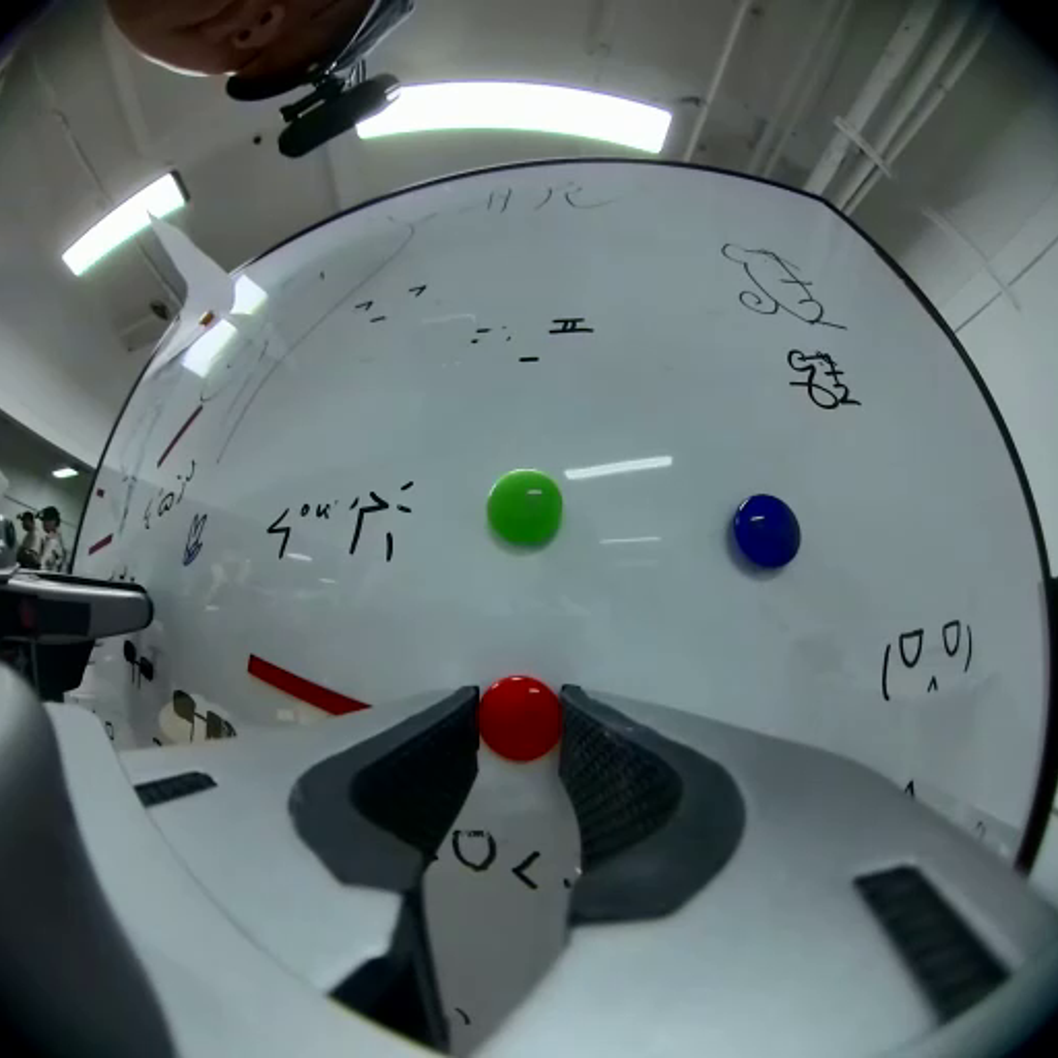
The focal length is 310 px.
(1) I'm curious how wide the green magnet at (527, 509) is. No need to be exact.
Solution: 3 cm
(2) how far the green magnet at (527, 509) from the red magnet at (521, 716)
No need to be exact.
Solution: 8 cm
